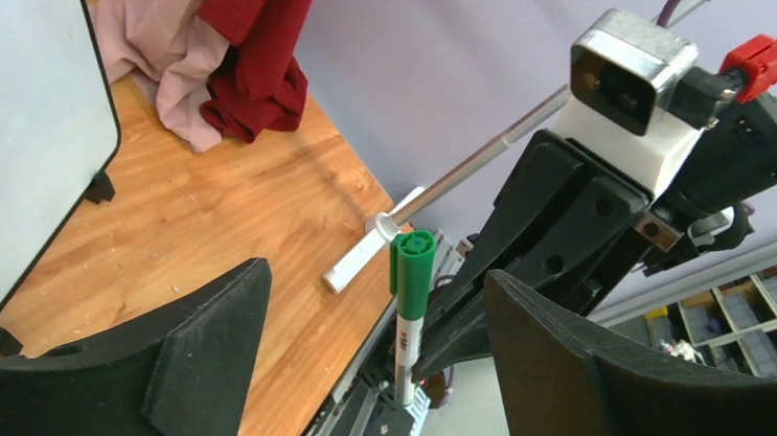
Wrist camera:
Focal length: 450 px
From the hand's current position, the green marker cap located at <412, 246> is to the right.
